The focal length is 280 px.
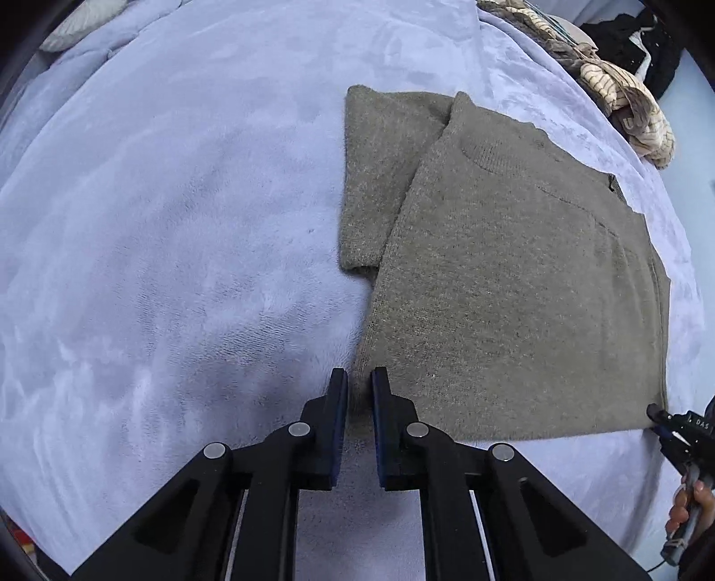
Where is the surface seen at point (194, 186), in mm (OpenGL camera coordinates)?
(-102, 73, -137)

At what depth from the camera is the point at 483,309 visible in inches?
5.40

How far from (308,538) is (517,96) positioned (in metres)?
0.47

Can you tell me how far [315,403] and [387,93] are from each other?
23.3 cm

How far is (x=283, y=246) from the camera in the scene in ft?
0.47

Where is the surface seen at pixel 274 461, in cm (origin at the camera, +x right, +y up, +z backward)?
(-2.2, -4.1, -6.1)

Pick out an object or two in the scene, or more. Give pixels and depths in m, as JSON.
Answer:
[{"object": "olive sweater", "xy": [514, 277], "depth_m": 0.146}, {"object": "lilac blanket", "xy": [178, 223], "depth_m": 0.132}]

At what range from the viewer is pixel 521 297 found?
144mm

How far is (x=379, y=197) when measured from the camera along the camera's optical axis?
0.14m

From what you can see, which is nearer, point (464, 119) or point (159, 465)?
point (159, 465)

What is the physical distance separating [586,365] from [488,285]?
0.12 meters

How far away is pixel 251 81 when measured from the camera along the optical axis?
16.1 centimetres

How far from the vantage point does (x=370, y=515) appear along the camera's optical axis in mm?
119

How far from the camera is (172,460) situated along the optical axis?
0.341 ft

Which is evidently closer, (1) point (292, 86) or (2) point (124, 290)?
(2) point (124, 290)

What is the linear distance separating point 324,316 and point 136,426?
0.425 feet

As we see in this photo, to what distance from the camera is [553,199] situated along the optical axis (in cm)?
17.0
